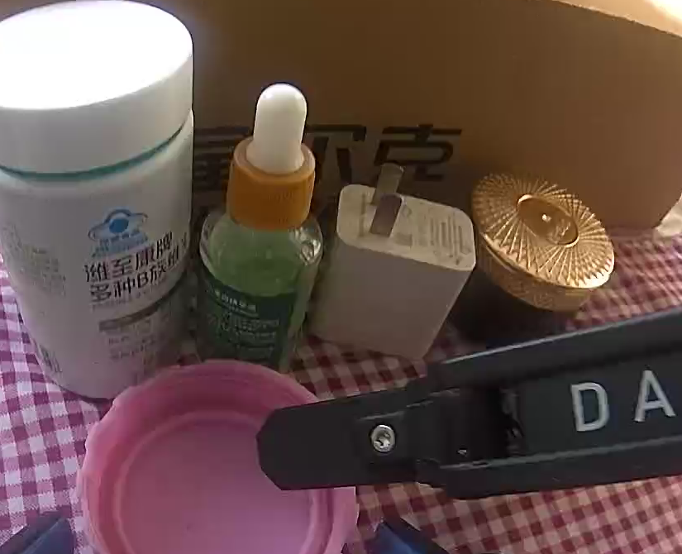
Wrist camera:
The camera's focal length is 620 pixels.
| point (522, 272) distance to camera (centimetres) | 18.5 |
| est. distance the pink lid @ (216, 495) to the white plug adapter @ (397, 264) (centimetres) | 7.8 |
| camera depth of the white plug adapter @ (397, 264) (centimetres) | 17.2 |
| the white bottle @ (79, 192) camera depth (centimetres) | 11.2 |
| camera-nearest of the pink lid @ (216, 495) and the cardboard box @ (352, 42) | pink lid |
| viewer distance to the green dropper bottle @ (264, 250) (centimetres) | 14.4 |
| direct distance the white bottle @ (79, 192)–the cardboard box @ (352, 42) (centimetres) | 9.0 |
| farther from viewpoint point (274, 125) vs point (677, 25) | point (677, 25) |
